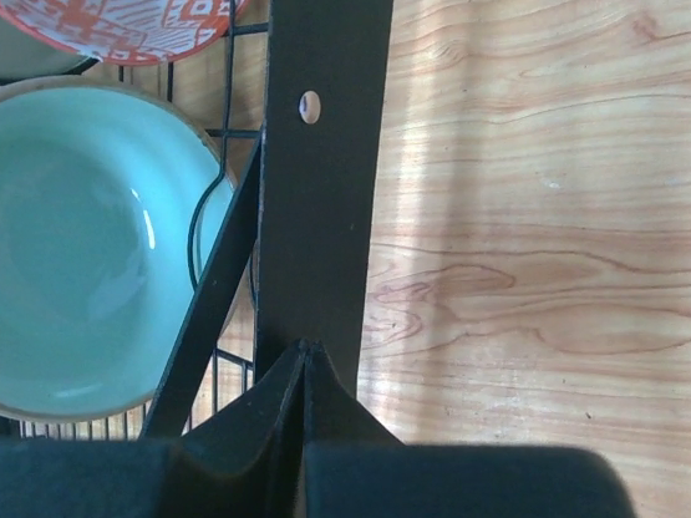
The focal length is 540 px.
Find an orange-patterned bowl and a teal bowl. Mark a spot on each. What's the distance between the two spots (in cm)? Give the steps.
Orange-patterned bowl: at (132, 25), depth ≈ 19.3 cm
Teal bowl: at (47, 189), depth ≈ 20.6 cm
Difference across the image ≈ 6.8 cm
Depth difference = 20.6 - 19.3 = 1.3 cm
Total distance = sqrt(difference across the image^2 + depth difference^2) = sqrt(6.8^2 + 1.3^2) = 6.9 cm
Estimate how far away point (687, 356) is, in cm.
14.5
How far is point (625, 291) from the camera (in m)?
0.152
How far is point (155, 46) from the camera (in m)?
0.200
